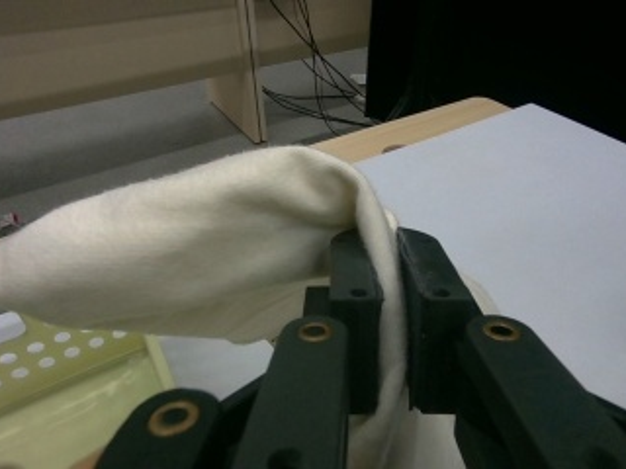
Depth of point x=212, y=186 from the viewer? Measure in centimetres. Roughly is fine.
about 11 centimetres
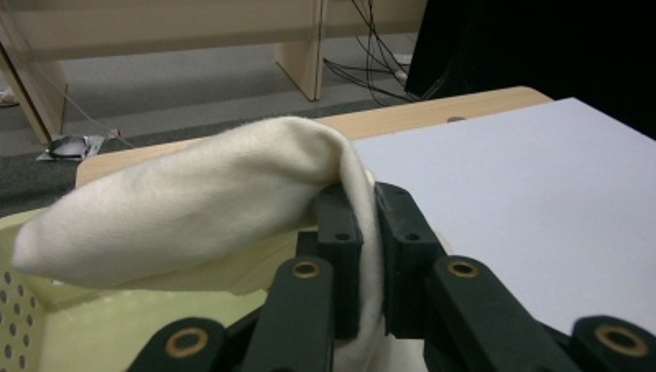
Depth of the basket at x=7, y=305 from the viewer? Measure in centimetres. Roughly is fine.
about 23 centimetres
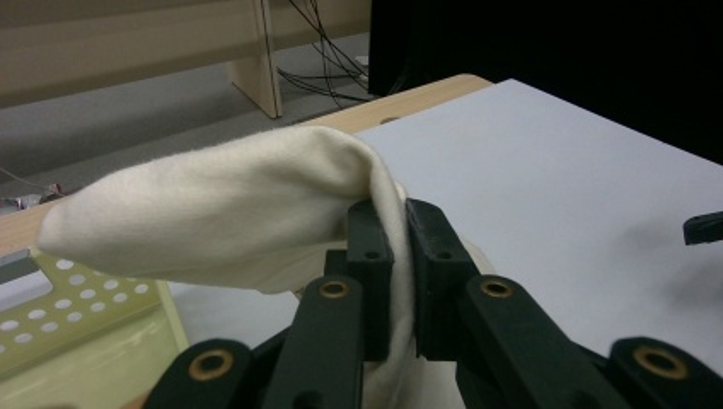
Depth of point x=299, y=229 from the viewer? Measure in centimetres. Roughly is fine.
about 12 centimetres
